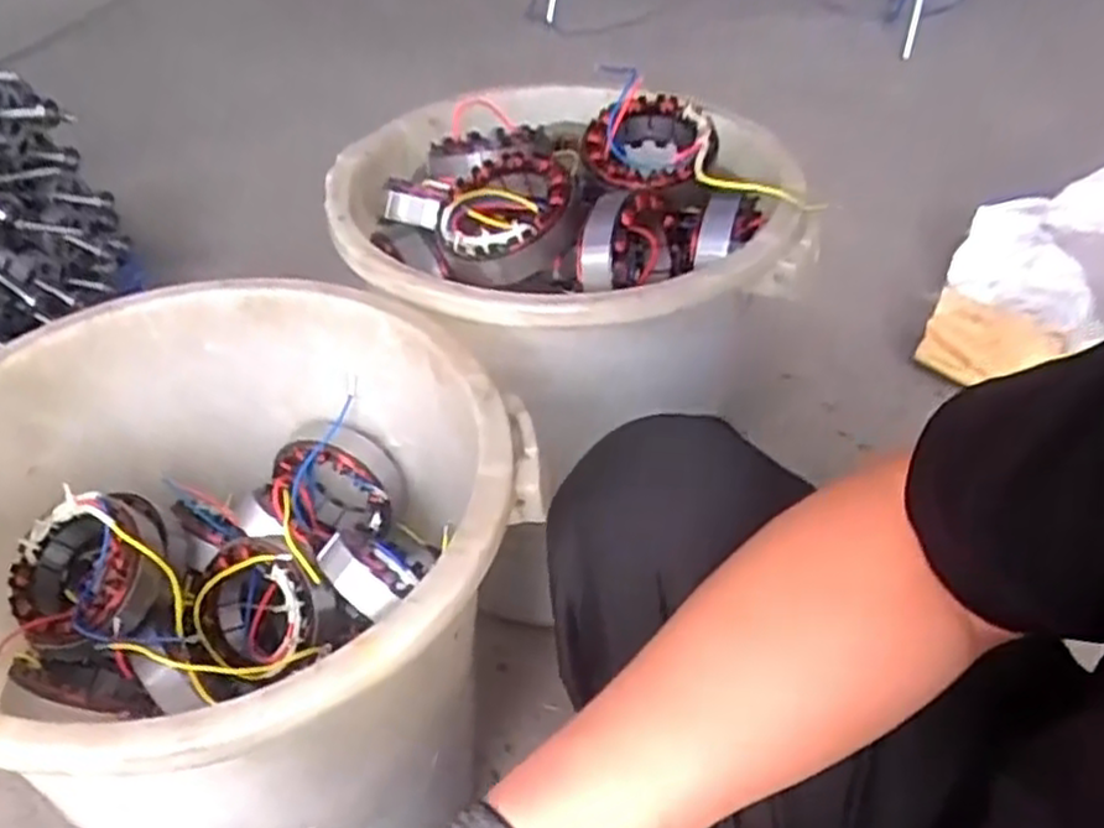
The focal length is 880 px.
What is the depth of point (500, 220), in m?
0.688
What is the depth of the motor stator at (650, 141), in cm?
75.7
